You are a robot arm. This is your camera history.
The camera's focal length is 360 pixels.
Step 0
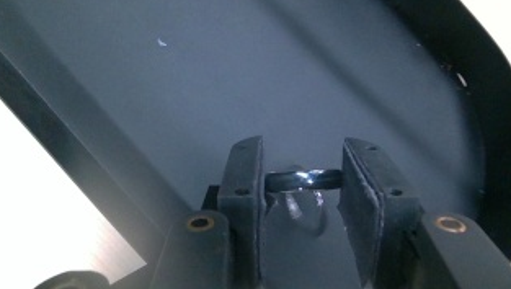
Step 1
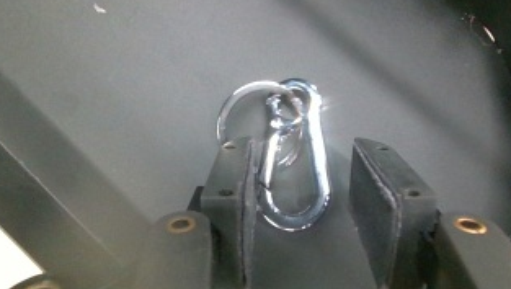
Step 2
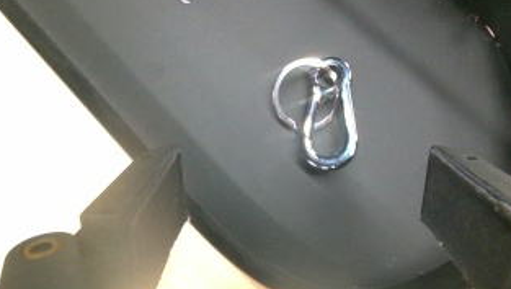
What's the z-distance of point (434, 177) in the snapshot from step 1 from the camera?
Approximately 121 mm.
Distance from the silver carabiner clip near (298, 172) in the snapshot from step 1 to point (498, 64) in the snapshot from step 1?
Looks like 85 mm.
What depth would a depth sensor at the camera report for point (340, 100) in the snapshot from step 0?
Somewhere near 161 mm.
